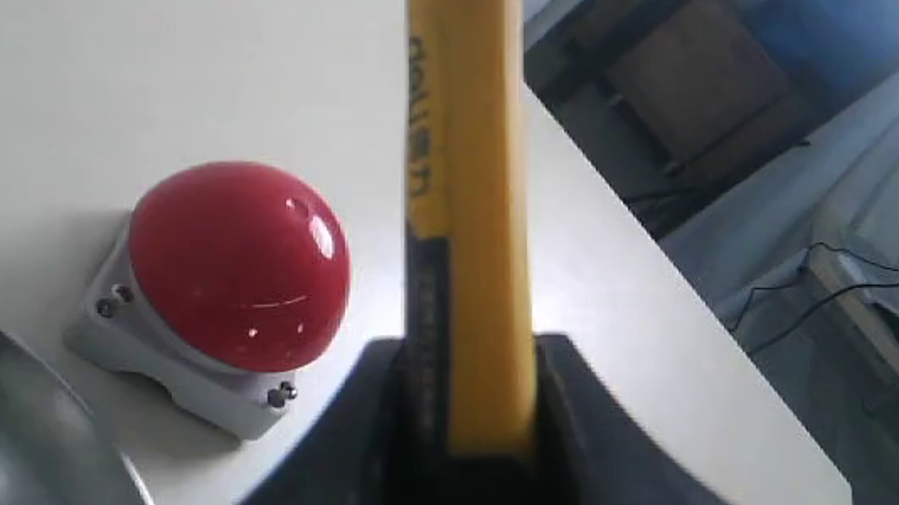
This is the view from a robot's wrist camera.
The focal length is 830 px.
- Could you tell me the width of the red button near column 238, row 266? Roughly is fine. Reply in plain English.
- Edge to edge, the red button near column 238, row 266 spans 8 centimetres.
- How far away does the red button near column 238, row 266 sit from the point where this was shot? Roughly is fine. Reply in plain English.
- The red button near column 238, row 266 has a depth from the camera of 28 centimetres.
